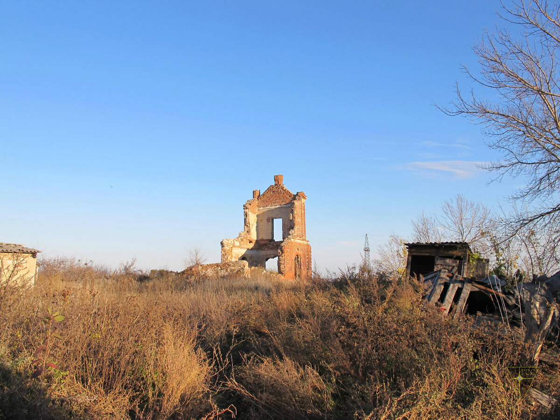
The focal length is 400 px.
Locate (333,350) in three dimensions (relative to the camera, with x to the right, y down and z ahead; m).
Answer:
(0.72, 1.87, 5.38)

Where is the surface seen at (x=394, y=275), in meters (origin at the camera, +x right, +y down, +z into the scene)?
(3.96, 2.25, 13.97)

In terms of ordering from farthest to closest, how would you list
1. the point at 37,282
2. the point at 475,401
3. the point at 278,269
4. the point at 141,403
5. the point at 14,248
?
the point at 278,269
the point at 14,248
the point at 37,282
the point at 141,403
the point at 475,401

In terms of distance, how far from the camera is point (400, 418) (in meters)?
3.61

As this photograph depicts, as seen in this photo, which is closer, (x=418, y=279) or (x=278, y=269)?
(x=418, y=279)

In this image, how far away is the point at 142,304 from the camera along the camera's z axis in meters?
7.36

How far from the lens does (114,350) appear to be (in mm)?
5055

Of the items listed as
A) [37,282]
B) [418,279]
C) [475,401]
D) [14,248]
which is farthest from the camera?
[14,248]

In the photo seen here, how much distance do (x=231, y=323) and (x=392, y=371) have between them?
12.4 ft

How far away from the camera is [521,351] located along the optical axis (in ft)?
16.8

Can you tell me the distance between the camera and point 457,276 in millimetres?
8484

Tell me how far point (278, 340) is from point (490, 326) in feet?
10.7

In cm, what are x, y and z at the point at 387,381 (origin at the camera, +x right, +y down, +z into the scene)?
(129, 205, 484)

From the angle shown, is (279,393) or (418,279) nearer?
(279,393)

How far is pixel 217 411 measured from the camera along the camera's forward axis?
440 cm

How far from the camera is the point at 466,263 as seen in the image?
11.7 m

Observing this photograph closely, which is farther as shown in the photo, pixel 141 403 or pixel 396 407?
pixel 141 403

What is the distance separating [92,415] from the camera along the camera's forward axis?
396cm

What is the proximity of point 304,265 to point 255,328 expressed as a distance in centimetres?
1687

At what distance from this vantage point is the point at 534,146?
43.5 ft

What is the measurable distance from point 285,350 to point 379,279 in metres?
5.88

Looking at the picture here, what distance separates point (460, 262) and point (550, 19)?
7.86m

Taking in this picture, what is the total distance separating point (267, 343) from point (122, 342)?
2.41m
